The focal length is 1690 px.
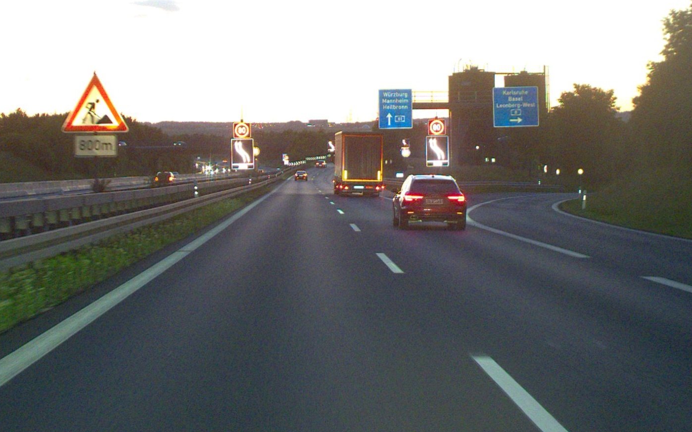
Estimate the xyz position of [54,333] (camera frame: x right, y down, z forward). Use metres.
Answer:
(-2.65, 1.06, 15.36)

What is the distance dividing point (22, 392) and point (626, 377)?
4.34m

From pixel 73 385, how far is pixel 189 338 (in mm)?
3444

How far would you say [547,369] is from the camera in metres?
13.0

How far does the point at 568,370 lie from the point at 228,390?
2.84 meters

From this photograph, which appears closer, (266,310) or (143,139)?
(266,310)

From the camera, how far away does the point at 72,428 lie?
9.85 m

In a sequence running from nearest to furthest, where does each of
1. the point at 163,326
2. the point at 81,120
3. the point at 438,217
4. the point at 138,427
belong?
the point at 138,427
the point at 163,326
the point at 81,120
the point at 438,217

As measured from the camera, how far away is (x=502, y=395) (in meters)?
11.5

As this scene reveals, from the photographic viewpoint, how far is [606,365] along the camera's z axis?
530 inches

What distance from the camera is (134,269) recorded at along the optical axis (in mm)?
25989

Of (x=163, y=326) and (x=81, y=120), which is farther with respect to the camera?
(x=81, y=120)

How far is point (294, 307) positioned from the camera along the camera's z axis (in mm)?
18720

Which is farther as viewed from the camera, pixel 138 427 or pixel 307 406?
pixel 307 406

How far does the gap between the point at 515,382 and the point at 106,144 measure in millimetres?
18698

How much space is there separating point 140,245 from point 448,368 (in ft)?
62.1

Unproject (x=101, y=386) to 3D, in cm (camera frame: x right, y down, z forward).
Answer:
(-170, 118, 1178)

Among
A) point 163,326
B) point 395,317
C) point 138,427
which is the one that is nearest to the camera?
point 138,427

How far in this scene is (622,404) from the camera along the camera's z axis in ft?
36.5

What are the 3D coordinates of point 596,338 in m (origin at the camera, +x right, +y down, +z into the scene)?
(2.33, 1.13, 15.82)

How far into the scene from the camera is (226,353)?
14207mm

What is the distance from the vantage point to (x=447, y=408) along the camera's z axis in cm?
1092

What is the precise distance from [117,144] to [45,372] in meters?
17.6
